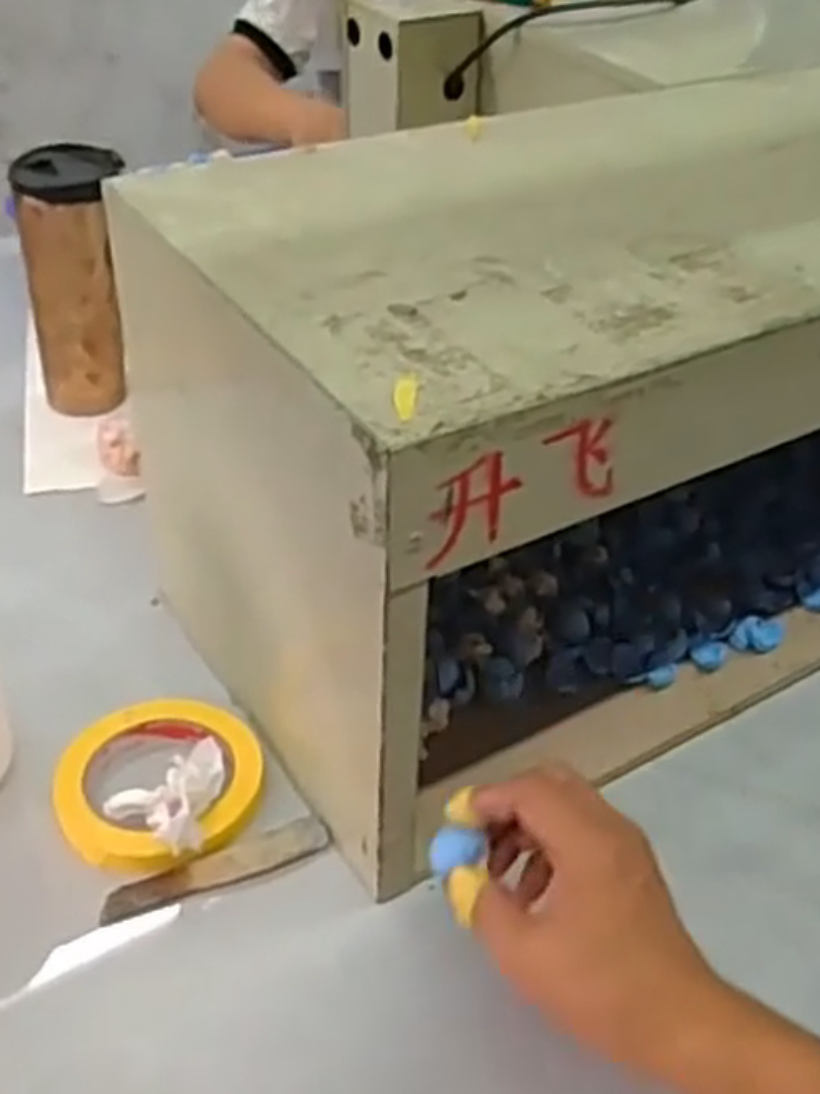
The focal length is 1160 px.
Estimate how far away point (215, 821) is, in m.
0.63
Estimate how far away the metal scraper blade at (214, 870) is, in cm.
61.2
